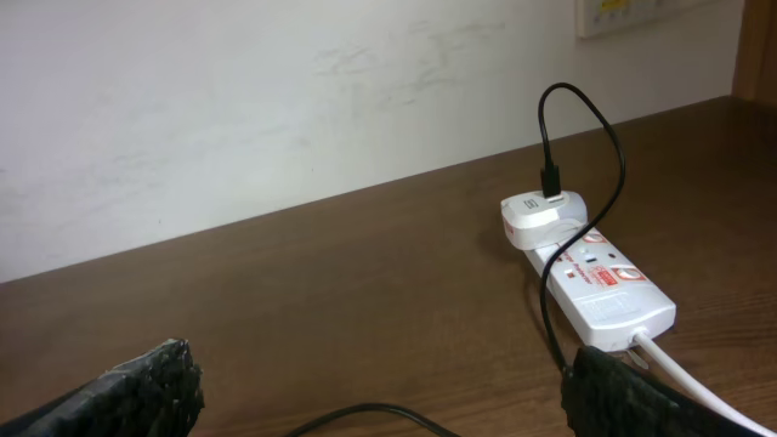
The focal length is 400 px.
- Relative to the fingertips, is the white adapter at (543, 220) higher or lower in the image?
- higher
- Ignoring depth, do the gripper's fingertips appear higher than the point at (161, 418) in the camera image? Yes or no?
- yes
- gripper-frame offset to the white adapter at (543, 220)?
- right by 14 cm, down by 7 cm and forward by 24 cm
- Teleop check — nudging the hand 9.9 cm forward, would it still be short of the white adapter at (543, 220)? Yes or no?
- yes
